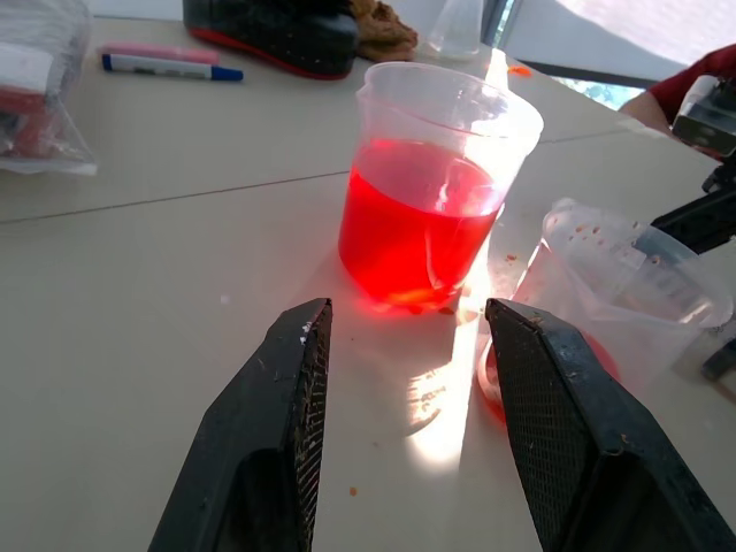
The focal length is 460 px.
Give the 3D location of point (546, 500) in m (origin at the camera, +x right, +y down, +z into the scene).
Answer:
(0.028, 0.035, 0.071)

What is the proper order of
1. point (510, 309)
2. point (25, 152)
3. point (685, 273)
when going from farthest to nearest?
point (25, 152)
point (685, 273)
point (510, 309)

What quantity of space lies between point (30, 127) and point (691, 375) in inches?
17.11

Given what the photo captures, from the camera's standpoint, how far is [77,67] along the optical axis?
0.355 m

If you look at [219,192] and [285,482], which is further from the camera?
[219,192]

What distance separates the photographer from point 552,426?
69 millimetres

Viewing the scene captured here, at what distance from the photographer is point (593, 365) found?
0.070 meters

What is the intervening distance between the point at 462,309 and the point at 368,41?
0.494 metres

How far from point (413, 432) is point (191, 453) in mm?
165

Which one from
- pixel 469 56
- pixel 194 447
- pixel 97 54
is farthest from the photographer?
pixel 469 56

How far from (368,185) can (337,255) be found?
0.227 ft

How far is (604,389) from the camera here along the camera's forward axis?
0.065 metres

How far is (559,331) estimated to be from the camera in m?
0.077

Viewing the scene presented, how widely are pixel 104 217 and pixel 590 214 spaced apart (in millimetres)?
271

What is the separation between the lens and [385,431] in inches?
8.23

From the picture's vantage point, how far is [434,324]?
26.8 cm

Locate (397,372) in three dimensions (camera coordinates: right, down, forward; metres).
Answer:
(0.015, 0.050, 0.237)

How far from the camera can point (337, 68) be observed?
52.6cm

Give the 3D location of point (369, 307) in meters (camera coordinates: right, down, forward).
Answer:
(0.001, 0.019, 0.268)

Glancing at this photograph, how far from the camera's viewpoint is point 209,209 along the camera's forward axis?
0.299 m

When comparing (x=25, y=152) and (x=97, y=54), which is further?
(x=97, y=54)

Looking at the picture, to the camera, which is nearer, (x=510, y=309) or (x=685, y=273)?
(x=510, y=309)

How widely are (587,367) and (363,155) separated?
19.1 centimetres
